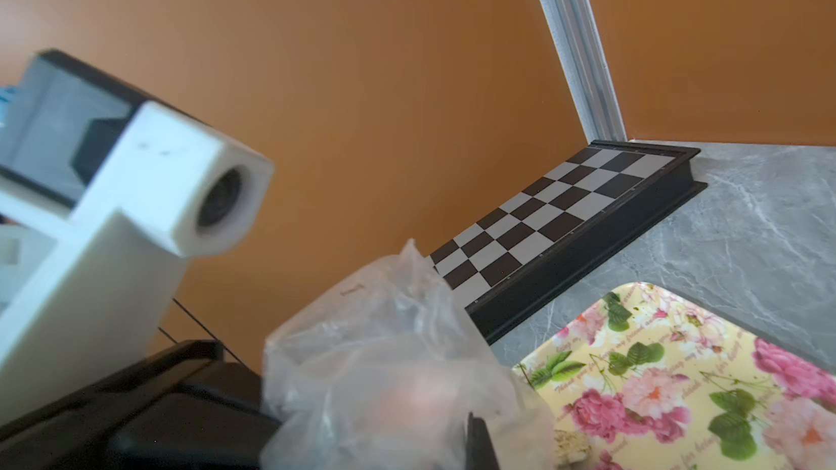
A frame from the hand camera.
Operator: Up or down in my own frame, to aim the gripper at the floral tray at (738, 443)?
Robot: Go down.
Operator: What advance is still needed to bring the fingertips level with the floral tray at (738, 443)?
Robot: Roughly 0.046 meters ahead of the tips.
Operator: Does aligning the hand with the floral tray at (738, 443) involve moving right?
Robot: Yes.
